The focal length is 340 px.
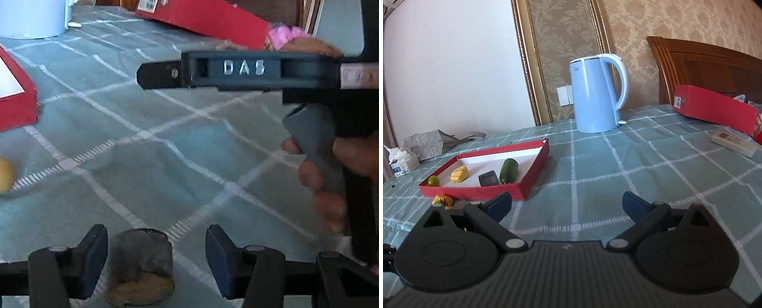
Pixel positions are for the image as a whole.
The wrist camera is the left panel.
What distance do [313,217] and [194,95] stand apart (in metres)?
0.228

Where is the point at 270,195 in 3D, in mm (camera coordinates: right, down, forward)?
(69, 35, 280)

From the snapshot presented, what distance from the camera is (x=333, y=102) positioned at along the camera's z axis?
0.187 metres

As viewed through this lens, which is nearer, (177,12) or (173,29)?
(177,12)

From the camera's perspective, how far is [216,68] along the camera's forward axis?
0.182 metres

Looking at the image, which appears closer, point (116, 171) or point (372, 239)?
point (372, 239)

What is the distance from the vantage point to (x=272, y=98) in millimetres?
487

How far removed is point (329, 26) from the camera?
3.037 meters

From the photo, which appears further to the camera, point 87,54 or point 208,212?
point 87,54

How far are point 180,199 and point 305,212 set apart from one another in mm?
106

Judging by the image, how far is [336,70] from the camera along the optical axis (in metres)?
0.171

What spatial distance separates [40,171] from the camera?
0.241 m

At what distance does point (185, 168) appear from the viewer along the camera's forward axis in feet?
0.939

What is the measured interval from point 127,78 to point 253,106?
0.557 ft

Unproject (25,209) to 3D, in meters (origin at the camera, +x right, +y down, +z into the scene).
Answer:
(-0.106, 0.037, 0.203)

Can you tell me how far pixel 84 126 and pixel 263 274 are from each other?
261mm

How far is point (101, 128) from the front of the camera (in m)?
0.315
